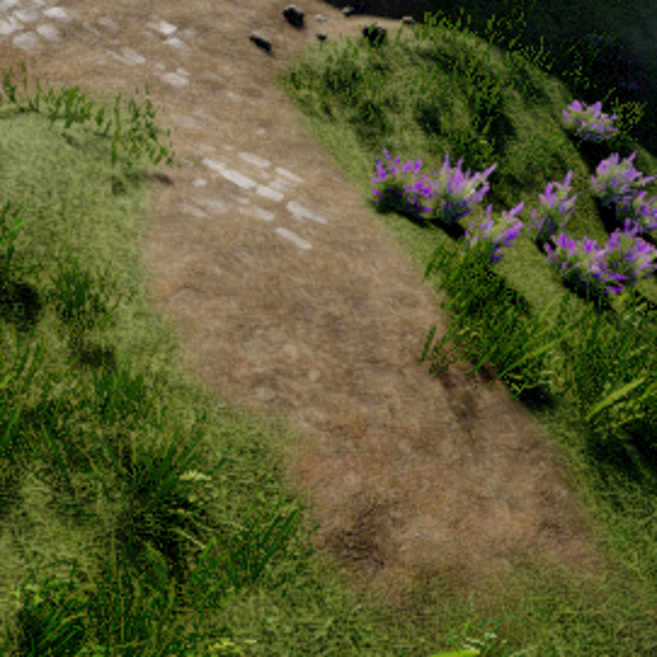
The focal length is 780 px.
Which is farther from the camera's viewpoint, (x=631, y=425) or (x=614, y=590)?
(x=631, y=425)

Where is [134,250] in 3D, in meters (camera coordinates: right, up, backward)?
(-1.39, 0.57, -5.45)

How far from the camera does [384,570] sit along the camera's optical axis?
14.0ft

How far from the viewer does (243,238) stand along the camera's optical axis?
6.01m

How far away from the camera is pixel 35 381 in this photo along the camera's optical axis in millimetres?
4181

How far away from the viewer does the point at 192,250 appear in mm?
5573

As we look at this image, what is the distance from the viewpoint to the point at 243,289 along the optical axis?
5419mm

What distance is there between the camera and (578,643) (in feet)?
15.0

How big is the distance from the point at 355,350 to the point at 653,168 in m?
6.87

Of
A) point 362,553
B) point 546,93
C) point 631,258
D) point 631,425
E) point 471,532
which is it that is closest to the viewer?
point 362,553

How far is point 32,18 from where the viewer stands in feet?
26.9

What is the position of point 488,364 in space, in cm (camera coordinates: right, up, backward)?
(119, -25, -590)

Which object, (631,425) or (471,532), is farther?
(631,425)

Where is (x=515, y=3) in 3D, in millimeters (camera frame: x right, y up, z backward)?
(2776, 4894, -11428)

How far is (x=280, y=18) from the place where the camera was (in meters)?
10.2

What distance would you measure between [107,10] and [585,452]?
7.13m

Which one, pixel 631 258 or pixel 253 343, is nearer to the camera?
pixel 253 343

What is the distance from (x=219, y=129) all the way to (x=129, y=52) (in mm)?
1695

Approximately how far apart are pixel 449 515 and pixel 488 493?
0.39 m

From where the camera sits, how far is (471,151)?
9058 millimetres

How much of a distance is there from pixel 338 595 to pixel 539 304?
13.0 ft

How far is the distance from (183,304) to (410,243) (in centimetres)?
260

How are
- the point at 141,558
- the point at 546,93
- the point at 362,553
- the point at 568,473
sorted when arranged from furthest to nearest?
the point at 546,93
the point at 568,473
the point at 362,553
the point at 141,558
